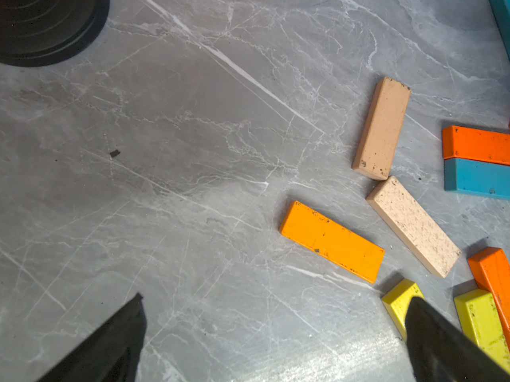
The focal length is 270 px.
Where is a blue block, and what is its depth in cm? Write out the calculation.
Pixel: (473, 177)
Edges: (488, 196), (493, 163)
Span in pixels = √((493 − 488)² + (196 − 163)²) = 33 px
Physical span ≈ 3.0 cm
Distance from the camera = focal length × physical span / span in pixels = 270 × 3.0 / 33 = 24.5 cm
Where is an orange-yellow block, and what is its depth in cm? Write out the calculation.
Pixel: (319, 234)
Edges: (285, 215), (379, 266)
Span in pixels = √((379 − 285)² + (266 − 215)²) = 107 px
Physical span ≈ 8.7 cm
Distance from the camera = focal length × physical span / span in pixels = 270 × 8.7 / 107 = 22.0 cm
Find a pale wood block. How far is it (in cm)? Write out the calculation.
Pixel: (415, 227)
Edges: (377, 185), (451, 268)
Span in pixels = √((451 − 377)² + (268 − 185)²) = 111 px
Physical span ≈ 9.2 cm
Distance from the camera = focal length × physical span / span in pixels = 270 × 9.2 / 111 = 22.4 cm
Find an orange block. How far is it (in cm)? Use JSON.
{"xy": [489, 265], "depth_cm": 23.7}
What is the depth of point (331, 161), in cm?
24.2
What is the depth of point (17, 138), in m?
0.20
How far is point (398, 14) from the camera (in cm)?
28.4
